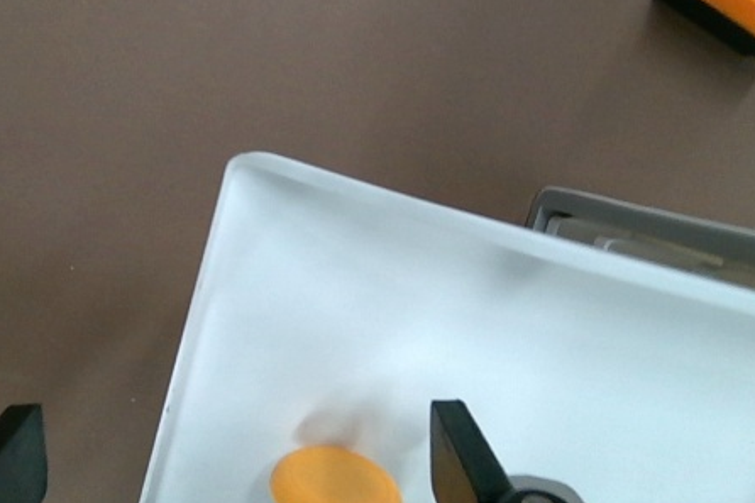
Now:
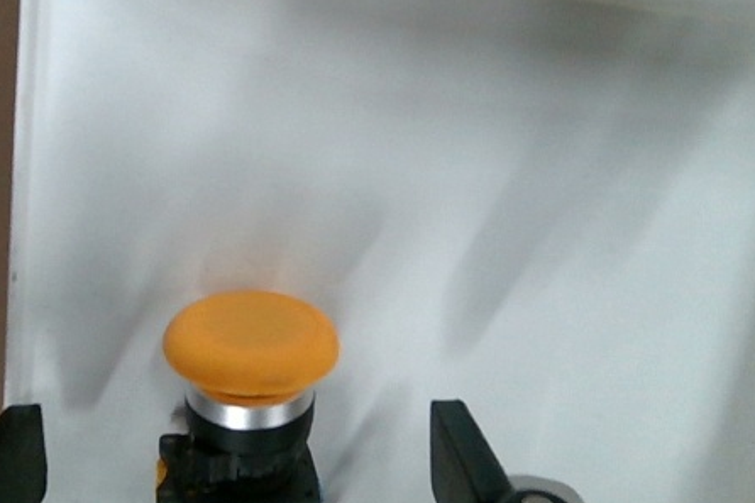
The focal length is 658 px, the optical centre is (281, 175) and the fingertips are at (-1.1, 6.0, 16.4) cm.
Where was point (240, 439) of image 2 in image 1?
out of view
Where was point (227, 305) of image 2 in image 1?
[320, 456]
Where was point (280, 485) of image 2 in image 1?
out of view
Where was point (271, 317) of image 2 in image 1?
[355, 477]
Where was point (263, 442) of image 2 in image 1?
out of view
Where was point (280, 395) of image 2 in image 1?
out of view
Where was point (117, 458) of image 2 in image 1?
out of view
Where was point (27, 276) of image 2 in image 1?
[176, 407]
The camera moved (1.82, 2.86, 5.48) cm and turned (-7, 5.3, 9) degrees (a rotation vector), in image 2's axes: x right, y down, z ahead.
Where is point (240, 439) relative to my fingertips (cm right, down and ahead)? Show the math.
In image 1: out of view, so can't triangulate
Estimated depth ≈ 14.6 cm
Right of the camera = (x − centre x) × depth / focal length = (240 − 281) × 14.6 / 658 = -0.9 cm
Down from the camera = (y − centre y) × depth / focal length = (439 − 175) × 14.6 / 658 = 5.9 cm
From the fingertips = (right, down, depth) − fingertips = (-0.9, 5.9, 14.6) − (-1.1, 6.0, 16.4) = (0.2, -0.1, -1.8) cm
Between the fingers? yes
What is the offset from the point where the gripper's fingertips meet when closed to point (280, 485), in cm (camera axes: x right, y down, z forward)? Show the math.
In image 1: out of view, so can't triangulate
Estimated depth ≈ 15.1 cm
Right of the camera = (x − centre x) × depth / focal length = (280 − 281) × 15.1 / 658 = 0.0 cm
Down from the camera = (y − centre y) × depth / focal length = (485 − 175) × 15.1 / 658 = 7.1 cm
From the fingertips = (right, down, depth) − fingertips = (0.0, 7.1, 15.1) − (-1.1, 6.0, 16.4) = (1.1, 1.1, -1.3) cm
Between the fingers? maybe
